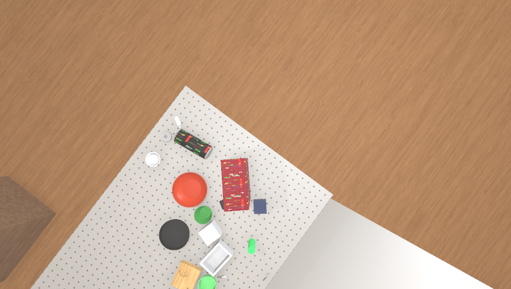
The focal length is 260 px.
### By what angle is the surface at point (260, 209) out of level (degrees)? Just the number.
0

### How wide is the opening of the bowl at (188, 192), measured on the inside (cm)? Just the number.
12.1

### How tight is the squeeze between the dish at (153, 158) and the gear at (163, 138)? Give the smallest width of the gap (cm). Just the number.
4.5

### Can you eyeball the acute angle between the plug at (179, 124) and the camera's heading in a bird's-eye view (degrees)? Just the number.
21

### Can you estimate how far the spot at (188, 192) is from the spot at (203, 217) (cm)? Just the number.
10.4

